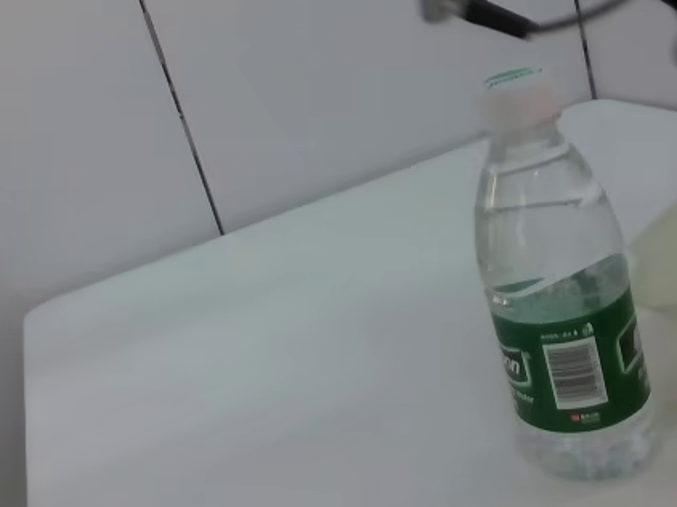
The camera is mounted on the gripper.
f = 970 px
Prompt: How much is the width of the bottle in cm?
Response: 5.7 centimetres

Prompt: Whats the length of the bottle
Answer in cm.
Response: 18.0 centimetres

